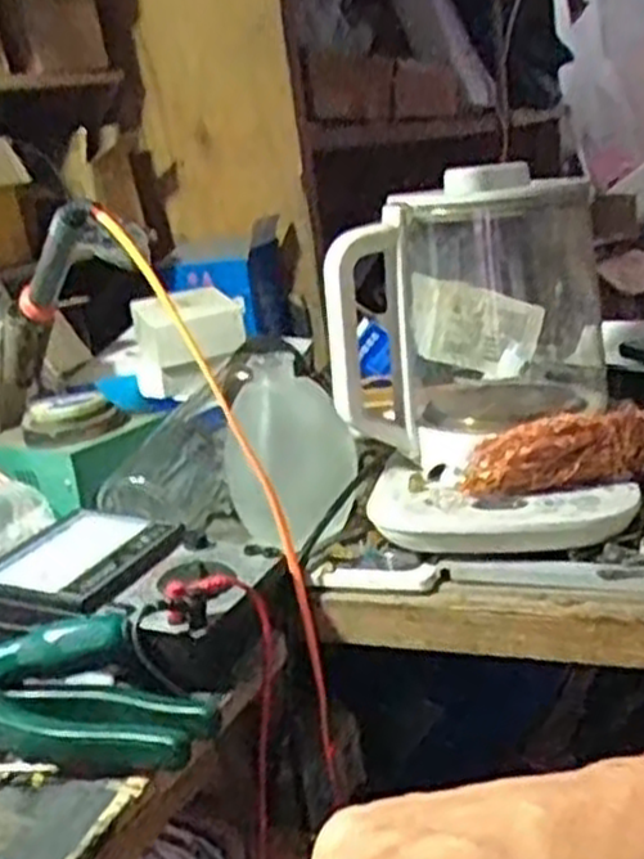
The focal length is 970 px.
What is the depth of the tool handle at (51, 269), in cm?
64.7
